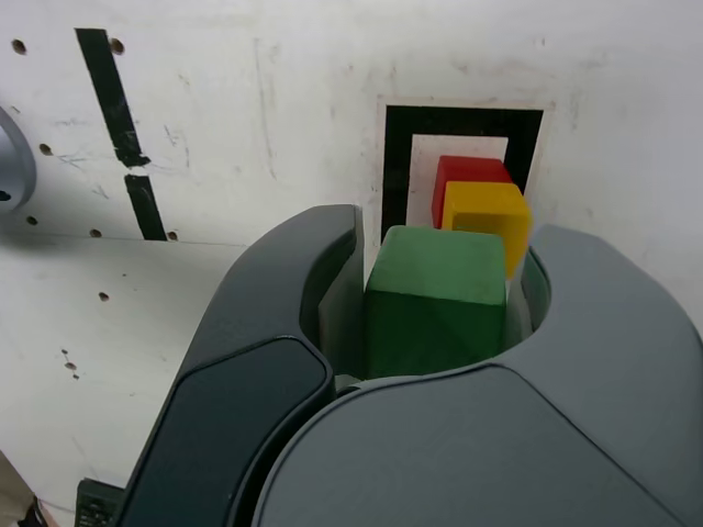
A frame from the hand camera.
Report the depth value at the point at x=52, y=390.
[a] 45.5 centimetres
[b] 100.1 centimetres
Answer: a
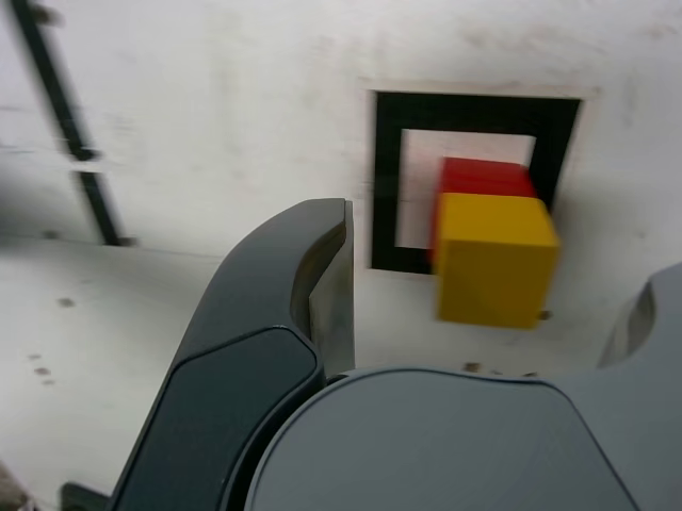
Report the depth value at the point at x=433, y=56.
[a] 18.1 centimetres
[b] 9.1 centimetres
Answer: a
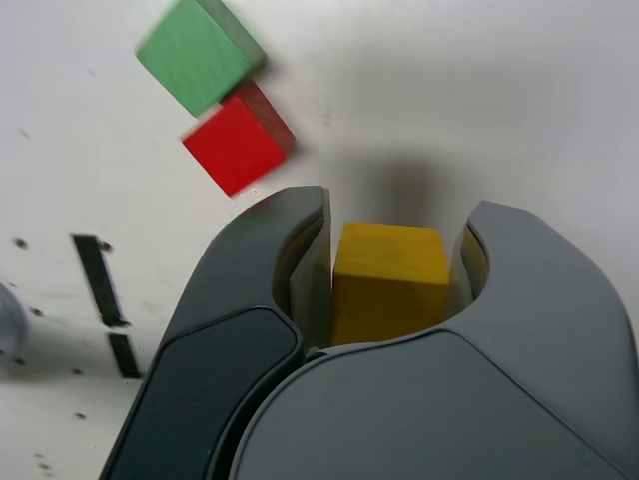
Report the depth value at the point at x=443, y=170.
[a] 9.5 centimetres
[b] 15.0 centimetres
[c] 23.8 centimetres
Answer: c
